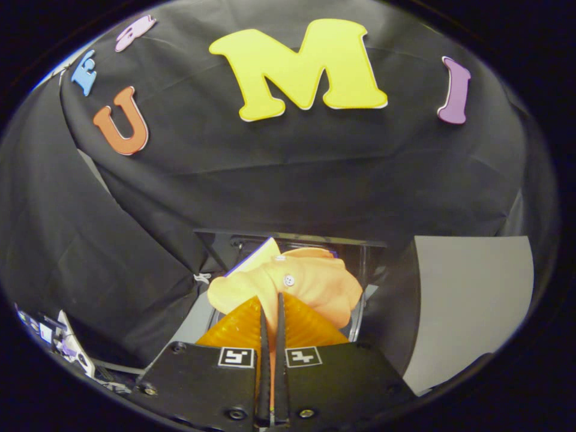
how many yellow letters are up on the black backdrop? Just one
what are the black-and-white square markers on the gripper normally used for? Visual tracking by a camera
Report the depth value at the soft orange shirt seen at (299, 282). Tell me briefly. Around 5.2 inches.
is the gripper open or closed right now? It's closed, or very nearly so.
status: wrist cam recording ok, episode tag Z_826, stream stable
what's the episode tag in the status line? The episode tag is Z_826.
